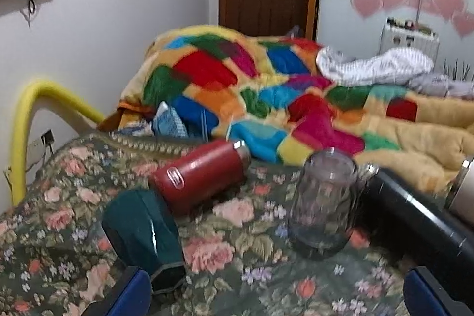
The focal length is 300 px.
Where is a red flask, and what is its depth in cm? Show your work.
Location: (198, 175)
Opposite edges: (189, 152), (215, 194)
Apparent size = √((215 - 189)² + (194 - 152)²) = 49 px
Actual size ≈ 5.9 cm
Depth = focal length × actual size / apparent size = 300 × 5.9 / 49 = 36.1 cm
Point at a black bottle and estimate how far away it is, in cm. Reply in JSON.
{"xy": [424, 231], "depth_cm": 26.9}
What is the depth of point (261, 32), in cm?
258.2
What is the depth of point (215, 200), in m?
0.374
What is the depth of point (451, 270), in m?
0.246
